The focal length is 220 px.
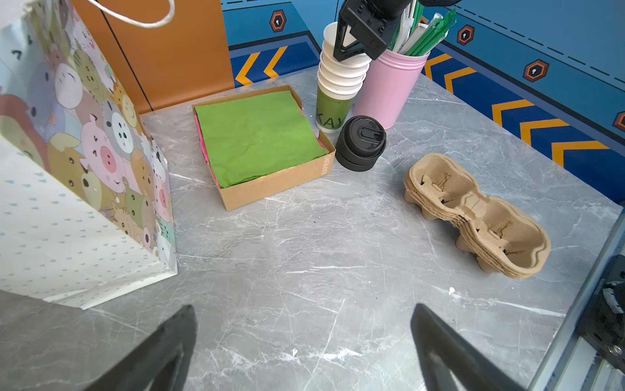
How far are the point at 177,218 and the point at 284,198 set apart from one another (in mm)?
175

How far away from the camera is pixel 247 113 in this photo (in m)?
0.429

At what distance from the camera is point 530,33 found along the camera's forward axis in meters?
0.525

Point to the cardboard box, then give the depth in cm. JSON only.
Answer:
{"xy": [280, 183], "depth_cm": 37.5}

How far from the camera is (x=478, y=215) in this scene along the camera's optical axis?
336 mm

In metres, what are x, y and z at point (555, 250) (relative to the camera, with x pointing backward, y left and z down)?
(-0.392, -0.448, 0.098)

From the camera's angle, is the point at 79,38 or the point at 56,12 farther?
the point at 79,38

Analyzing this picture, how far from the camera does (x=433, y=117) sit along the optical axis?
57.2 centimetres

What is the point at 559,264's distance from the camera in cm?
37.7

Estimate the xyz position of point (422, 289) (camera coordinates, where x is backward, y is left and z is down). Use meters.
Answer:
(-0.330, -0.176, 0.138)

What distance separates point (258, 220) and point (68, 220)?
223 millimetres

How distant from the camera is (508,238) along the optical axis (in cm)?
35.5

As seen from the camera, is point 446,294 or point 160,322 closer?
point 160,322

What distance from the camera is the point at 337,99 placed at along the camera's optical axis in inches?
16.98

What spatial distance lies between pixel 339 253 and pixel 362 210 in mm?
91

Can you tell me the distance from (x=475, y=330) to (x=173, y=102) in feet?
2.323

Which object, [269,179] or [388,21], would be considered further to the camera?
[269,179]

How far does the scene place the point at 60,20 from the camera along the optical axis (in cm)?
18.9
